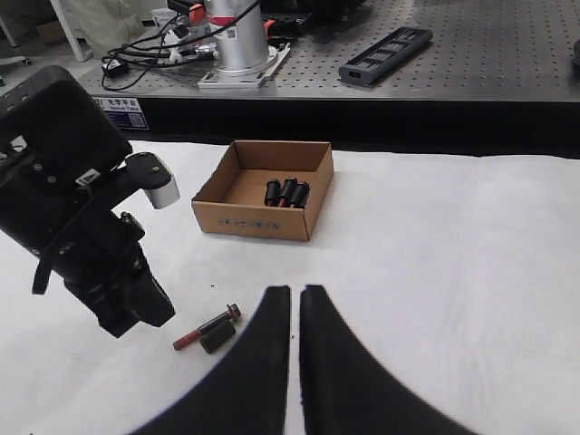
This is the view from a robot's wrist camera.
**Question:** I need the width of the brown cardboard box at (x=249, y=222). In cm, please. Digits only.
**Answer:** 16.0

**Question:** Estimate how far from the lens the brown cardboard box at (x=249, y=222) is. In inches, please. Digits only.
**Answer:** 21.2

